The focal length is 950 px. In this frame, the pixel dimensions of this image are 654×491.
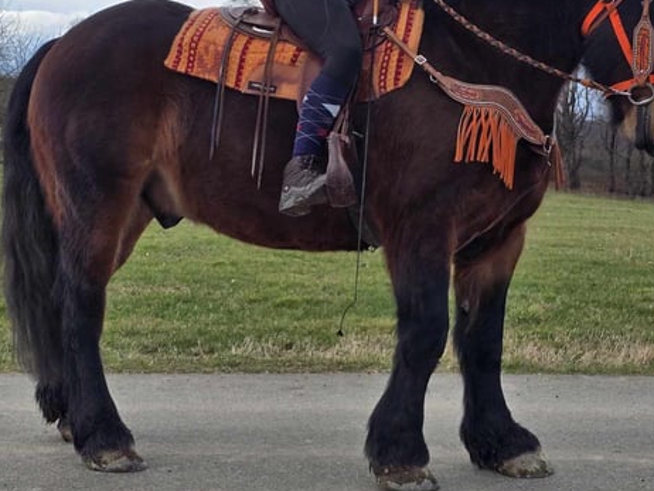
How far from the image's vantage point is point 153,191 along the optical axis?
208 inches

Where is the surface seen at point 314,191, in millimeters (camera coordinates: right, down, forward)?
(-56, -255, 4498)

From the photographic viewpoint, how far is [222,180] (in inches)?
195

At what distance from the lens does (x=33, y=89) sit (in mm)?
5439

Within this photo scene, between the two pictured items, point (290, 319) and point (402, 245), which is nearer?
point (402, 245)

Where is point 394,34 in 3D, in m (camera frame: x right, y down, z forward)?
(0.33, -1.04, 4.64)

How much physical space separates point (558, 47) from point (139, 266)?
1110 cm

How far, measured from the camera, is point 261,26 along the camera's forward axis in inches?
195

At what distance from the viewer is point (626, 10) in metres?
4.33

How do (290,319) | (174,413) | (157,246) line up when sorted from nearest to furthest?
1. (174,413)
2. (290,319)
3. (157,246)

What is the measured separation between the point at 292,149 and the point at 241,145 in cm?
27

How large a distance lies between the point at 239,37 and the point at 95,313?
164 cm

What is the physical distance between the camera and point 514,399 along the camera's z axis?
20.2 ft

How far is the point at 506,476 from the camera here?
469 centimetres

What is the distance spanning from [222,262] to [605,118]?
11.1m

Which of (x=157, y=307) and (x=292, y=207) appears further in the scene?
(x=157, y=307)

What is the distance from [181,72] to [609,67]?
7.13 ft

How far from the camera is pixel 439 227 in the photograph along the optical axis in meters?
4.43

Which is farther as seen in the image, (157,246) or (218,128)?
(157,246)

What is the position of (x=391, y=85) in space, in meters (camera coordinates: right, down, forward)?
(0.31, -0.78, 4.56)

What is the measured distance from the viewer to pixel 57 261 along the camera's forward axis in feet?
17.8

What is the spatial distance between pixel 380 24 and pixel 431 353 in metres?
1.64

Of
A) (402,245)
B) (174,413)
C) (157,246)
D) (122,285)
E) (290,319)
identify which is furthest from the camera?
(157,246)
